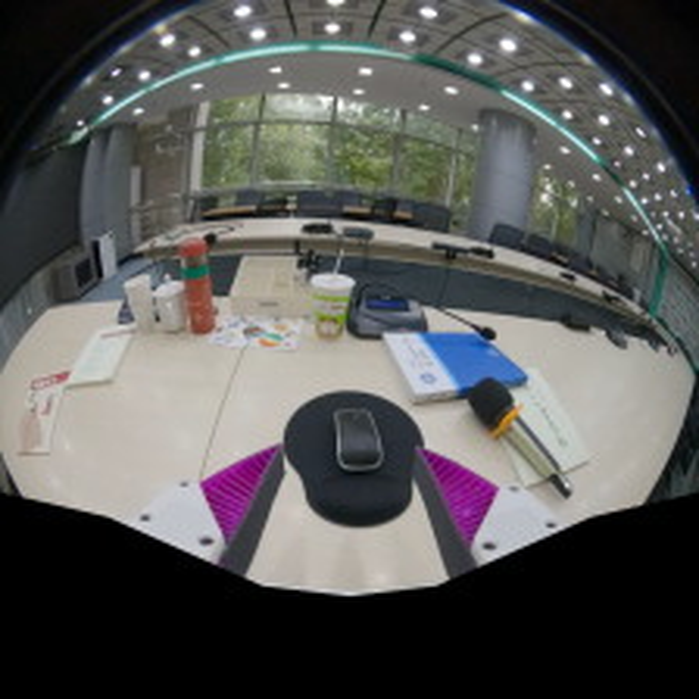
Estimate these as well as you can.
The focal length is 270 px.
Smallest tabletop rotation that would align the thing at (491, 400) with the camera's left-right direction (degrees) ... 58
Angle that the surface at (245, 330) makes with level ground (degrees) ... 3
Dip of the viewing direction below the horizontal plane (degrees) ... 34
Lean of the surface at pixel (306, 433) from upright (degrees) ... 89
